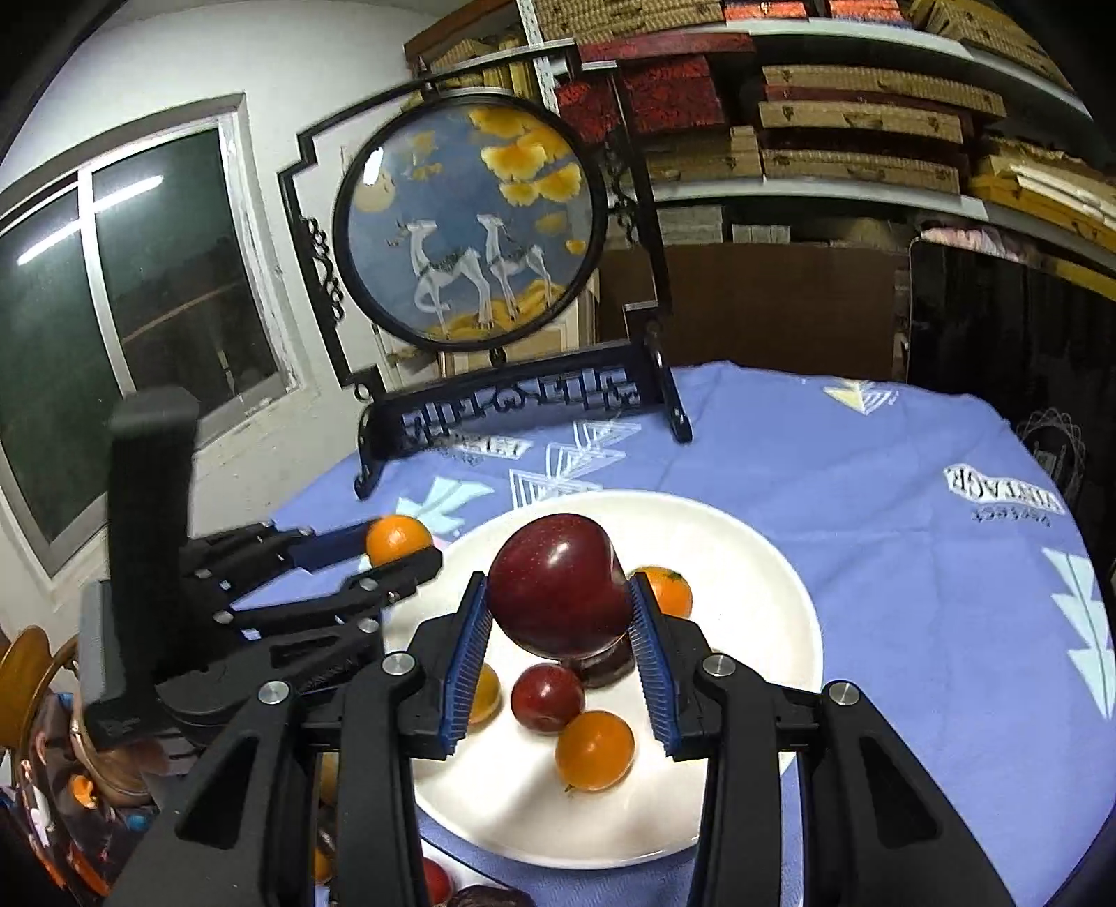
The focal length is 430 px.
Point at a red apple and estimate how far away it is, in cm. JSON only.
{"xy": [559, 582], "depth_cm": 10.0}
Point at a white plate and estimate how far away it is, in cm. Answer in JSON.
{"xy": [767, 559], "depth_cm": 24.0}
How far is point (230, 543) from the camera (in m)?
0.161
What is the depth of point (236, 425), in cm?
105.9
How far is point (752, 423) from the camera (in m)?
0.437
